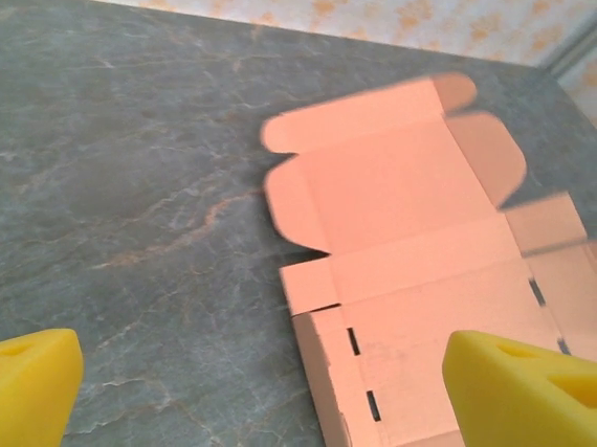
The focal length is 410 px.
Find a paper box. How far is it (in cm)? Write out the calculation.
Location: (420, 248)
Edge pixels: (288, 300), (581, 225)
Apparent size = √((581 - 288)² + (300 - 225)²) = 302 px
Physical size ≈ 22.6 cm
Depth = focal length · physical size / apparent size = 410 · 22.6 / 302 = 30.7 cm
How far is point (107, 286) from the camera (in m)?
0.286
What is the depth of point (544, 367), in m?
0.071
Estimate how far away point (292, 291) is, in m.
0.306
